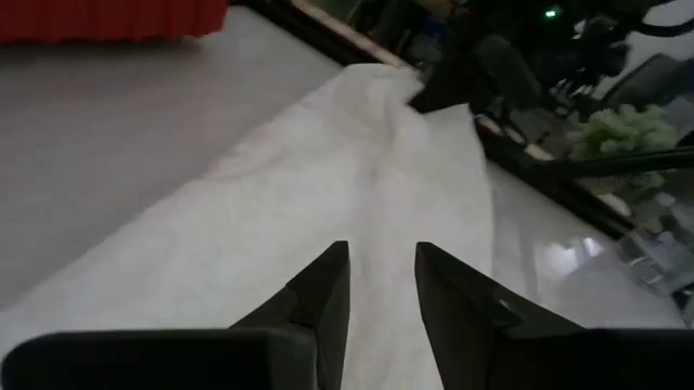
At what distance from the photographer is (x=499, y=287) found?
0.243 ft

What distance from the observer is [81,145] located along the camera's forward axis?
22.7 centimetres

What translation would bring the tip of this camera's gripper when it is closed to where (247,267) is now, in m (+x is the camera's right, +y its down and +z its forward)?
(-0.074, 0.024, 0.109)

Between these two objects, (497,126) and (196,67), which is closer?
(196,67)

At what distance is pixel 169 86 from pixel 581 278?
459 mm

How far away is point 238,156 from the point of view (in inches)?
11.08

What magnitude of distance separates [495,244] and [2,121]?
1.302ft

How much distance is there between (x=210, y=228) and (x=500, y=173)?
1.278 feet

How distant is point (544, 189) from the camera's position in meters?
0.480

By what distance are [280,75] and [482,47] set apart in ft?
0.792

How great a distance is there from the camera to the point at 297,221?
26.4 centimetres

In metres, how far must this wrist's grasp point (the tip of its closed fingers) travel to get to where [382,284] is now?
0.151

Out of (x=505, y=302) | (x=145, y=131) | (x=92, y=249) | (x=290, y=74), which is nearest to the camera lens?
(x=505, y=302)

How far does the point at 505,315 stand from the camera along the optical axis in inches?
2.43

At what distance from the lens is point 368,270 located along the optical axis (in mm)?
256

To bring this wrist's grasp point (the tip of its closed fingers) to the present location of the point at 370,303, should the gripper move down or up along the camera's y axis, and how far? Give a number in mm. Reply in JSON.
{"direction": "down", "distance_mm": 53}

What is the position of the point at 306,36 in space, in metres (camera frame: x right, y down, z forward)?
(-0.063, -0.237, 0.510)

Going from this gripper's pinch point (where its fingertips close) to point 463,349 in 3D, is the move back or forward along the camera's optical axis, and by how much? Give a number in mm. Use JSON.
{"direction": "back", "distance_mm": 38}

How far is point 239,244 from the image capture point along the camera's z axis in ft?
0.749

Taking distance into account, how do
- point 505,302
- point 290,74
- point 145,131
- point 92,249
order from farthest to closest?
point 290,74 → point 145,131 → point 92,249 → point 505,302

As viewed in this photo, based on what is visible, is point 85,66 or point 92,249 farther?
point 85,66

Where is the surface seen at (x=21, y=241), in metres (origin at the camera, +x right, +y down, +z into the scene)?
(-0.165, 0.022, 0.174)

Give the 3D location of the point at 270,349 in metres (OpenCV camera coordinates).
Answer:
(-0.008, 0.015, 0.036)

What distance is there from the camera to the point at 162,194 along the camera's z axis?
229mm

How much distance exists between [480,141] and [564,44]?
20.1 cm

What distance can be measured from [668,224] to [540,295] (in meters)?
0.204

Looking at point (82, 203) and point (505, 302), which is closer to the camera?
point (505, 302)
